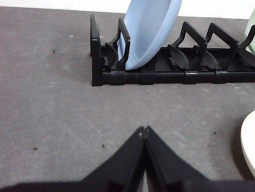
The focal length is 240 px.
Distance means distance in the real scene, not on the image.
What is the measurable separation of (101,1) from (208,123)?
521 mm

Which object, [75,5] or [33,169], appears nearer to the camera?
[33,169]

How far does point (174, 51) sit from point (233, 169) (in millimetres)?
259

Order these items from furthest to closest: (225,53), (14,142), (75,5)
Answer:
(75,5) → (225,53) → (14,142)

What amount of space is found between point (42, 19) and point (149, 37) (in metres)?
0.348

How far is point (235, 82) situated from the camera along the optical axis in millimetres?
436

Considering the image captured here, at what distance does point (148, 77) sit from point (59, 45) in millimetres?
210

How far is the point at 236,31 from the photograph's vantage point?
682mm

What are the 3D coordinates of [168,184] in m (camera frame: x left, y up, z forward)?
(-0.012, -0.025, 0.069)

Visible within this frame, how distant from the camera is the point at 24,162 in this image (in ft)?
0.856

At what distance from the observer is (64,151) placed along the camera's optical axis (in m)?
0.276

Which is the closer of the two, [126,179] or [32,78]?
[126,179]

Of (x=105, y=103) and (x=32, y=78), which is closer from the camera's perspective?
(x=105, y=103)

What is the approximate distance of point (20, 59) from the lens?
43.5cm

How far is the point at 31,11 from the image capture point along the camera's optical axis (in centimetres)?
65.2

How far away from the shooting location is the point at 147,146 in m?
0.106

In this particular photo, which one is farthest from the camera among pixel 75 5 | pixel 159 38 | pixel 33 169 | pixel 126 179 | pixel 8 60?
pixel 75 5

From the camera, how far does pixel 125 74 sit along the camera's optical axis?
1.275ft

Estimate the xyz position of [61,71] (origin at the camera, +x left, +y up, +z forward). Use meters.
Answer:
(0.110, 0.040, 0.413)

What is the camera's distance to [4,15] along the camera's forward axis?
0.606 metres

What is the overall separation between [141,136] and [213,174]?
186 mm

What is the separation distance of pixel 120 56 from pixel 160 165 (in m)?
0.353

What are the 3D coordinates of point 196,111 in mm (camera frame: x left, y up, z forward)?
(-102, -24, 354)
